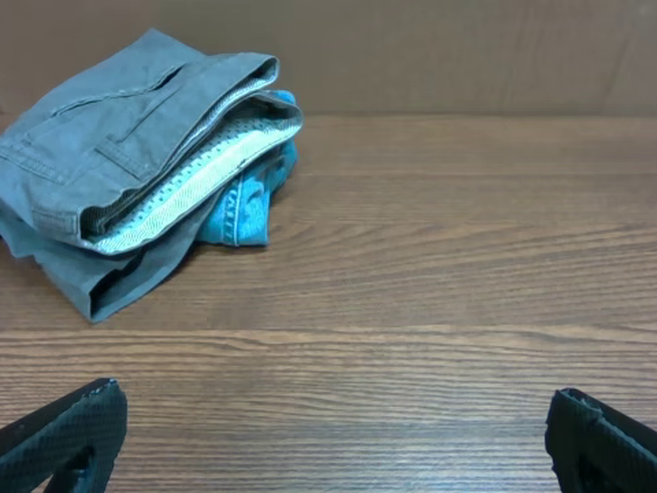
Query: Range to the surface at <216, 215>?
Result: In camera coordinates, the surface at <216, 215> has a depth of 36.3 cm.
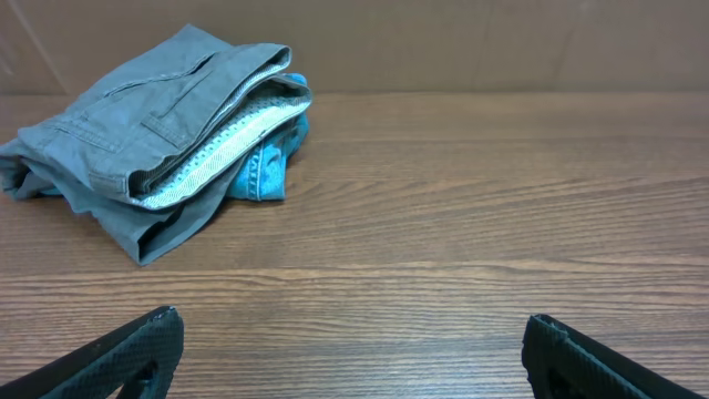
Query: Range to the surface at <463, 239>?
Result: In camera coordinates, the surface at <463, 239> has a depth of 34.2 cm.
